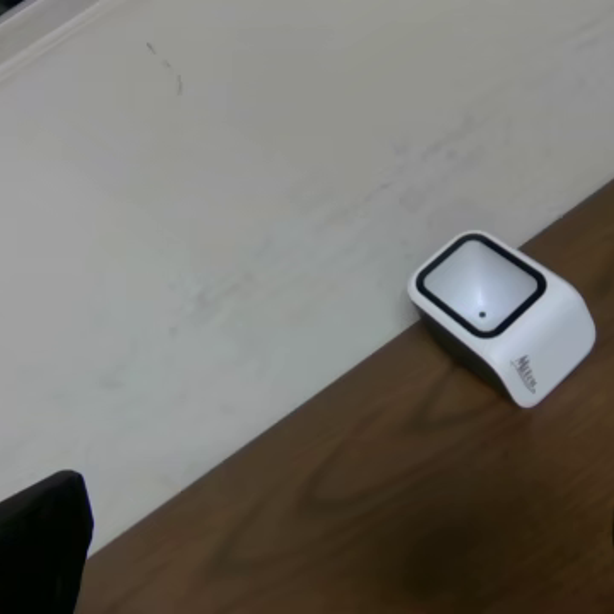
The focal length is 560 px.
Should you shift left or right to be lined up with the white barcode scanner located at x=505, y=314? Right
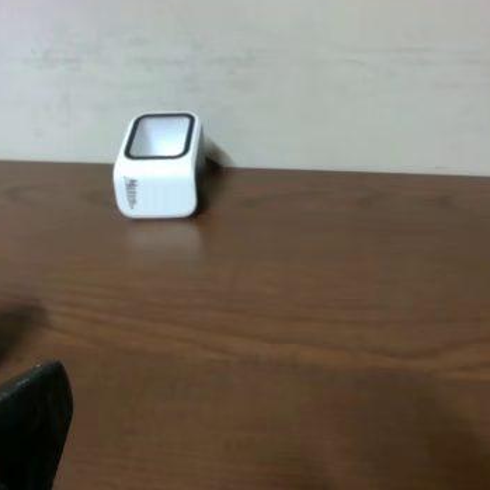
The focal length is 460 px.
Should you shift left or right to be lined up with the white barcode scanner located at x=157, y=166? Left
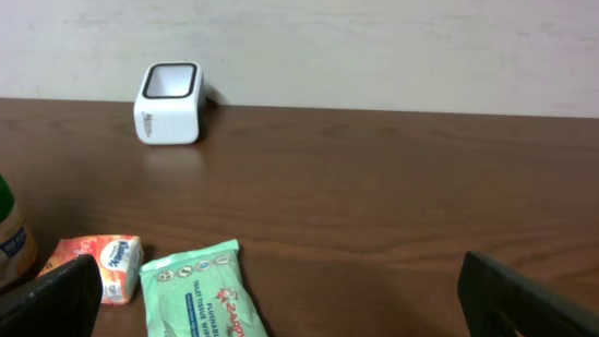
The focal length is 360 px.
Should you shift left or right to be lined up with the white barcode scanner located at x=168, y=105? Left
